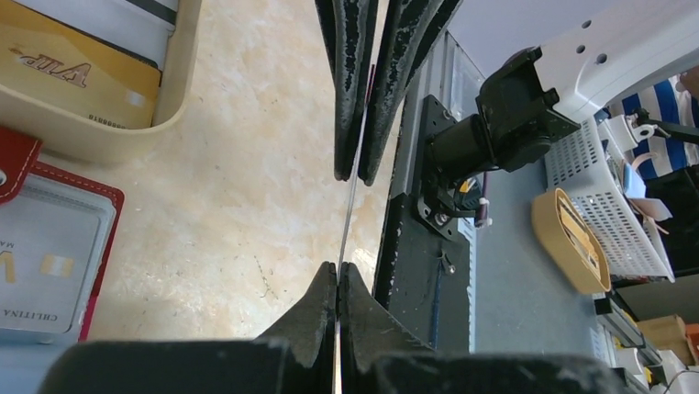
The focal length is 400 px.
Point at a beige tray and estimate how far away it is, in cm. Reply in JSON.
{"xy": [547, 224], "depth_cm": 60.8}
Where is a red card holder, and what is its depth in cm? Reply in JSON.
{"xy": [1, 151], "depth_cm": 16.2}
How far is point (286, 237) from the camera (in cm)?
28.5
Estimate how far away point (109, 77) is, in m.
0.219
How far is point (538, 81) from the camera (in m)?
0.348
